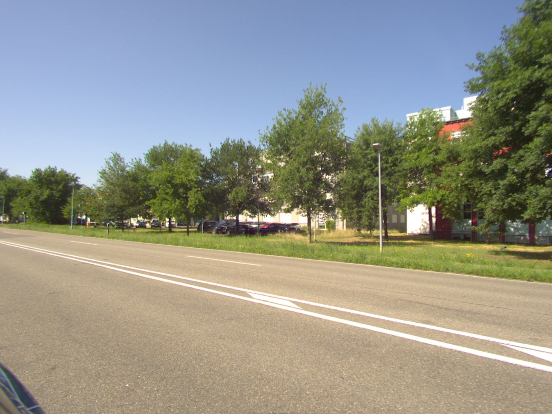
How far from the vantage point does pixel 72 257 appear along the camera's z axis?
12.4 meters

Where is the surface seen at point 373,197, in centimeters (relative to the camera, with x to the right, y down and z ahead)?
(948, -87, 3343)

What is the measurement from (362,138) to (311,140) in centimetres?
1531

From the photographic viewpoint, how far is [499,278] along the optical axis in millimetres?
9616

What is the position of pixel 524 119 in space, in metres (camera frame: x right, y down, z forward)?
(10.86, -3.72, 14.91)

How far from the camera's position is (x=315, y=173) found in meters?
23.7

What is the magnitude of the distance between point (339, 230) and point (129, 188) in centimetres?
2810

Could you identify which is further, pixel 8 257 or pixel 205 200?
pixel 205 200

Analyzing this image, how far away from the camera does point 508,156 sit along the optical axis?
52.7ft

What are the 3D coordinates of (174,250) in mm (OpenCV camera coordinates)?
(-5027, 2101, 17067)

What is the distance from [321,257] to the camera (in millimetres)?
13484

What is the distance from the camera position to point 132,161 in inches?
1878

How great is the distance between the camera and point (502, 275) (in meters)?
9.59

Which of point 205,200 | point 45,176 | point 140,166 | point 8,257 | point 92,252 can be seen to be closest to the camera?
point 8,257

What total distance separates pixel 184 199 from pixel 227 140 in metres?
8.91

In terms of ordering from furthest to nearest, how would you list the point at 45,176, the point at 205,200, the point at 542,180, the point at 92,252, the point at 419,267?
the point at 45,176, the point at 205,200, the point at 542,180, the point at 92,252, the point at 419,267

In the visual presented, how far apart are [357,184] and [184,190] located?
17702mm

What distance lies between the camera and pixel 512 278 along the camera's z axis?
372 inches

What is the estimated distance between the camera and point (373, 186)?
33.3 m

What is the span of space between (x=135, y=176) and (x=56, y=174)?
3034cm

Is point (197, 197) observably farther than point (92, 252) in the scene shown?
Yes

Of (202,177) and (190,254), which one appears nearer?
(190,254)

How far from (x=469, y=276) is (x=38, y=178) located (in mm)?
71929
